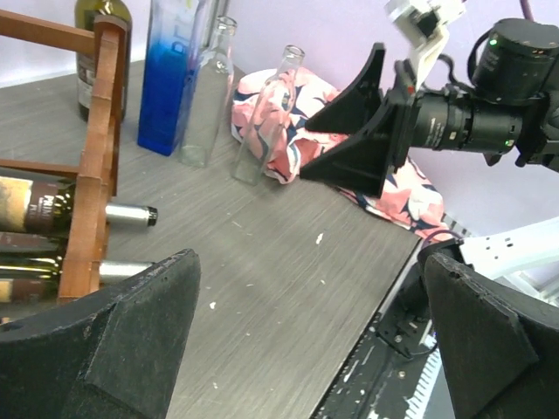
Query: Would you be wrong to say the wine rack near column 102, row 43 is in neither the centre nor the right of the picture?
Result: no
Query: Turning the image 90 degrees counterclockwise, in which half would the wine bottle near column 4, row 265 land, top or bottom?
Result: bottom
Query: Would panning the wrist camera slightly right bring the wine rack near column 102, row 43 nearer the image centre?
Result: no
